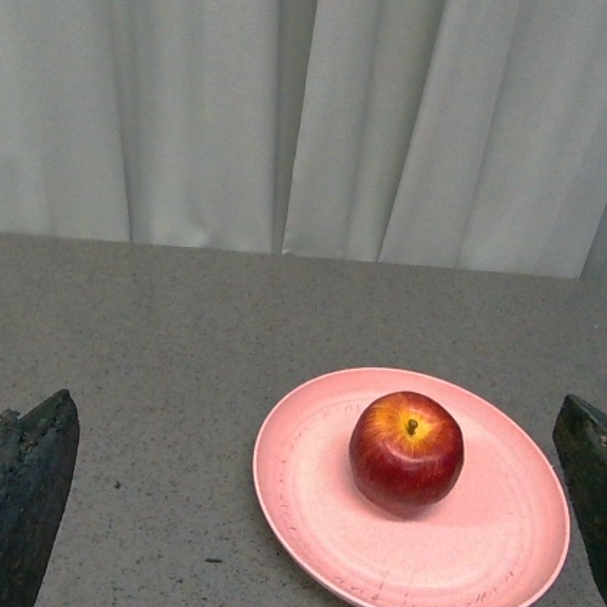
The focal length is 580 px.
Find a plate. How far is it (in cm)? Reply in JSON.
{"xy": [465, 564], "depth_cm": 38.4}
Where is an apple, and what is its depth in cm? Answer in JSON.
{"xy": [408, 441], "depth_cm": 38.7}
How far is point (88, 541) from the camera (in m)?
0.388
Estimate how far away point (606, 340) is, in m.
0.636
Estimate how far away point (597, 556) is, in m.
0.088
